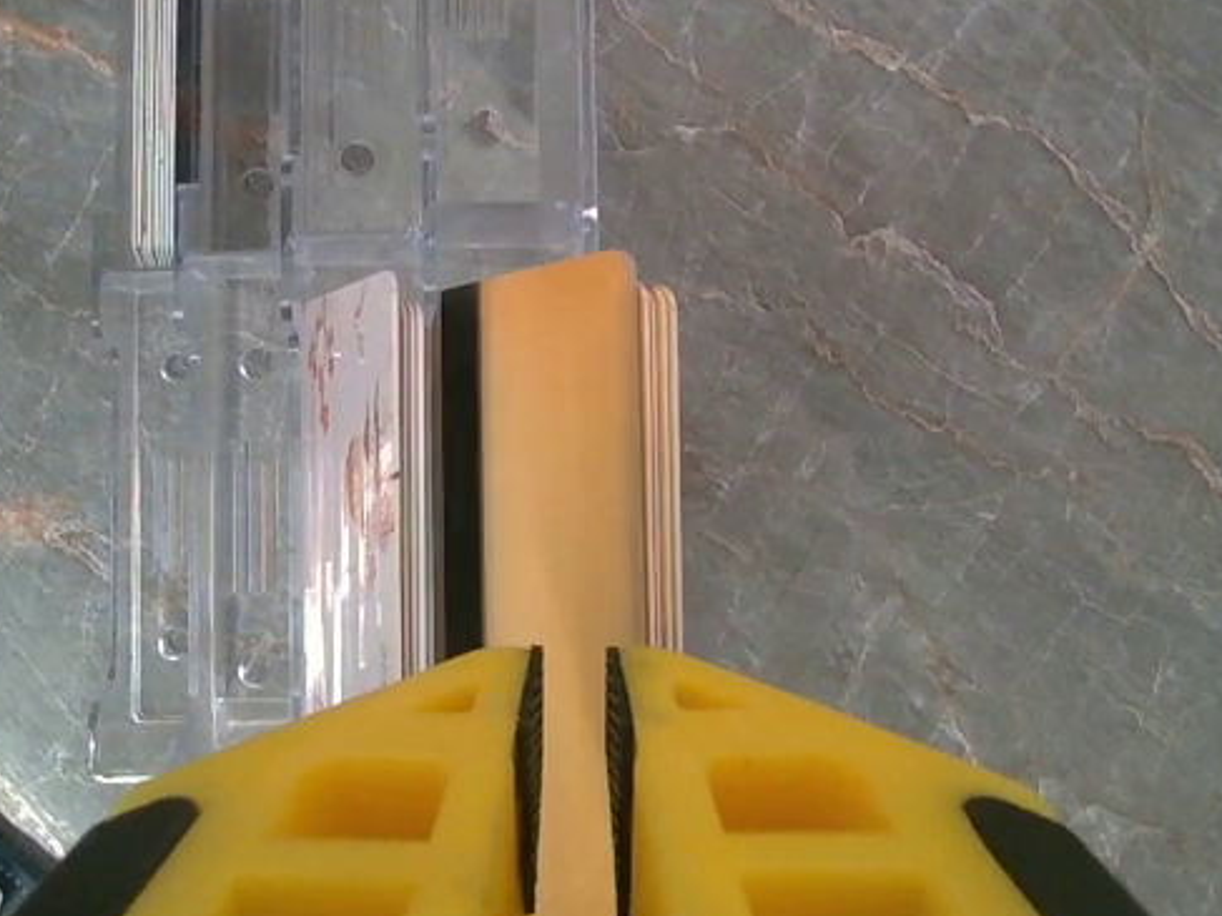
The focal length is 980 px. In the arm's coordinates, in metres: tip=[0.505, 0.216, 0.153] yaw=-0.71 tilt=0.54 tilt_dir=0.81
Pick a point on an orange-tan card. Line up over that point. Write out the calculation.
Orange-tan card: pixel (560, 458)
Going straight down, the gripper lands at: (574, 649)
Error right in the image ≈ -0.001 m
Error up in the image ≈ 0.021 m
Image right, in the arm's axes = (cos(yaw), sin(yaw)) = (cos(-0.71), sin(-0.71)) = (0.758, -0.652)
Image up, in the arm's axes = (-sin(yaw), cos(yaw)) = (0.652, 0.758)
Move = error right · image right + error up · image up = -0.001 · (0.758, -0.652) + 0.021 · (0.652, 0.758) = (0.013, 0.017) m
Target = tip + move = (0.505, 0.216) + (0.013, 0.017) = (0.518, 0.233) m
Distance to move = √(0.013² + 0.017²) = 0.021 m
Lined up to begin with (within 0.02 m)? 0.021 ≥ 0.02, so no
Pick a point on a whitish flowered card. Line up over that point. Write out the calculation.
Whitish flowered card: pixel (350, 458)
Going straight down, the gripper lands at: (574, 649)
Error right in the image ≈ -0.032 m
Error up in the image ≈ 0.020 m
Image right, in the arm's axes = (cos(yaw), sin(yaw)) = (cos(-0.71), sin(-0.71)) = (0.758, -0.652)
Image up, in the arm's axes = (-sin(yaw), cos(yaw)) = (0.652, 0.758)
Move = error right · image right + error up · image up = -0.032 · (0.758, -0.652) + 0.020 · (0.652, 0.758) = (-0.011, 0.036) m
Target = tip + move = (0.505, 0.216) + (-0.011, 0.036) = (0.494, 0.252) m
Distance to move = √((-0.011)² + 0.036²) = 0.038 m
Lined up to begin with (within 0.02 m)? 0.038 ≥ 0.02, so no
